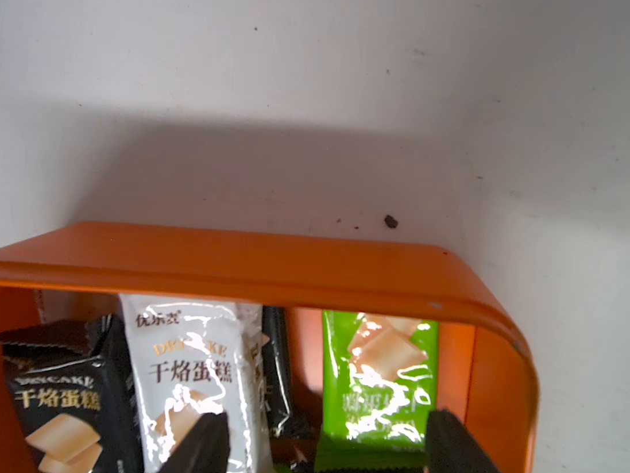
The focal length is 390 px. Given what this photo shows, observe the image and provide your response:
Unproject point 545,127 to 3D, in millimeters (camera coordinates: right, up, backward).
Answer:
(85, 38, -139)

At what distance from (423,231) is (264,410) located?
0.090 meters

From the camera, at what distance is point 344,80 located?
14.0 cm

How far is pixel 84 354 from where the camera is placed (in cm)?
13.6

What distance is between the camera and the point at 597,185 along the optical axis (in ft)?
0.465

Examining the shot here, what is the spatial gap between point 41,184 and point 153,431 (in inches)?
4.01

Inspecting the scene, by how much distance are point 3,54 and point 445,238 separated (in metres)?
0.185

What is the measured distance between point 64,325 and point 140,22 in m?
0.107

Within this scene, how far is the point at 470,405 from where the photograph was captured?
16.2 centimetres

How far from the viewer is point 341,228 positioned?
15.4 centimetres

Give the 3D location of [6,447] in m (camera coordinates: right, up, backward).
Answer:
(-0.109, -0.069, -0.143)

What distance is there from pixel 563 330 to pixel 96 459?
18.5cm

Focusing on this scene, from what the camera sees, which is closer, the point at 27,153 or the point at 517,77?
the point at 517,77

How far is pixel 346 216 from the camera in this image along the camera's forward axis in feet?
0.502

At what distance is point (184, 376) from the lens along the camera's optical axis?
0.140 metres

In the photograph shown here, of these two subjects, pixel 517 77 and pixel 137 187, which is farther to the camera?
pixel 137 187

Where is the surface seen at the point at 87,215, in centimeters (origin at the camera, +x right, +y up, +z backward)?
(-9.4, 0.8, -16.1)

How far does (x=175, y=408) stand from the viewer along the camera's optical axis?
143 mm

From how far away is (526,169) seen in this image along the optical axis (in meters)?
0.143

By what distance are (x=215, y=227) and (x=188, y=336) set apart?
0.042 meters
